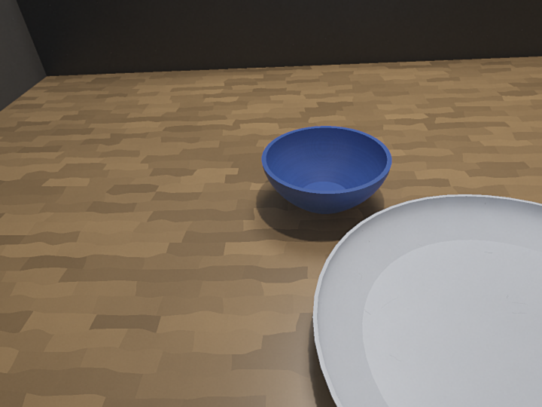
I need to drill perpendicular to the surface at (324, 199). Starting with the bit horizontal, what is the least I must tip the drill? approx. 14°
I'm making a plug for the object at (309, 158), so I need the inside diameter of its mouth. approx. 10 cm
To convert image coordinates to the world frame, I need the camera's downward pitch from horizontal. approx. 38°
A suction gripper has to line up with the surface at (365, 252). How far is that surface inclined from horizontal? approx. 30°
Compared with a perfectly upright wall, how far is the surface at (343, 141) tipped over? approx. 21°
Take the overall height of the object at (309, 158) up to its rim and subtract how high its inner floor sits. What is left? approx. 4 cm
